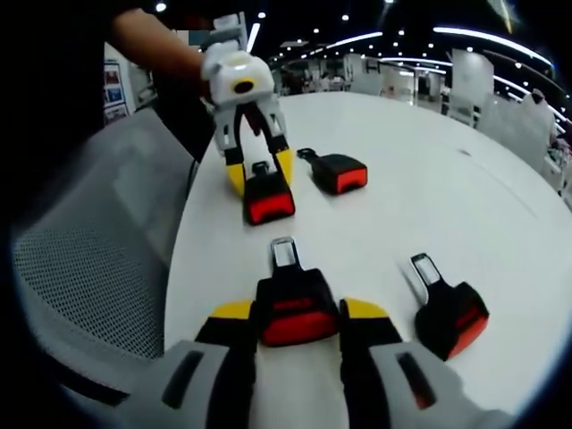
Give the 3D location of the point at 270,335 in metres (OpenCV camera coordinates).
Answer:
(-0.013, 0.068, 0.098)

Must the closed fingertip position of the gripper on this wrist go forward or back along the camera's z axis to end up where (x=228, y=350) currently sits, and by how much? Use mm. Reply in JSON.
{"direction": "back", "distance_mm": 69}

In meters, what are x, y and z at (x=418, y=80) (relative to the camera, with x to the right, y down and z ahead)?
(3.616, -3.991, 3.364)

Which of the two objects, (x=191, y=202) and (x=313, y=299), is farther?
(x=191, y=202)

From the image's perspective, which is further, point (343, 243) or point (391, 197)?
point (391, 197)

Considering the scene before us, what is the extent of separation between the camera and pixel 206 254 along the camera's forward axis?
0.176m

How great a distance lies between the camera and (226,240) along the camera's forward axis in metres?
0.187

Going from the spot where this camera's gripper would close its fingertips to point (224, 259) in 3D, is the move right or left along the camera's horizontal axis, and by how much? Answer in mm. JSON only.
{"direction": "left", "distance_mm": 67}

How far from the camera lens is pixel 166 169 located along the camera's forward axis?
28.1 centimetres

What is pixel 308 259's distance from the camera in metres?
0.158

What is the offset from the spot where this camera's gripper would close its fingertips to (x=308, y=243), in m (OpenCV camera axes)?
(0.011, -0.041, 0.046)

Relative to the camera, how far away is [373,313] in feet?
0.274

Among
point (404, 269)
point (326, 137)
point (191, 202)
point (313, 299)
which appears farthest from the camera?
point (326, 137)

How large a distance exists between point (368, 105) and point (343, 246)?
85.4cm

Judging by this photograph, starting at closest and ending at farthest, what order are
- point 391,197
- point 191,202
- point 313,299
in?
point 313,299
point 391,197
point 191,202

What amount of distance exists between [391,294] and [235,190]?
0.232 m

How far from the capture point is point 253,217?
0.627 ft

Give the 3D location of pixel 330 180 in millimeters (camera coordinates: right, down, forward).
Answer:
(44, -47, 212)

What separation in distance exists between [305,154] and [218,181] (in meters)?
0.153

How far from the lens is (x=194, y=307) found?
131mm

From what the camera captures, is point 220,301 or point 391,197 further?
point 391,197

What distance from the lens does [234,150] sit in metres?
0.215

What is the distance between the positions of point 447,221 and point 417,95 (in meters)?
6.080

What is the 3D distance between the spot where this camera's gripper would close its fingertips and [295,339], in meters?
0.029

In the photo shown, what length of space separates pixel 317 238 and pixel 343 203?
6.0 centimetres

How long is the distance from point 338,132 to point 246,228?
34.5cm

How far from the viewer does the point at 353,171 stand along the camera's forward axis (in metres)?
0.202
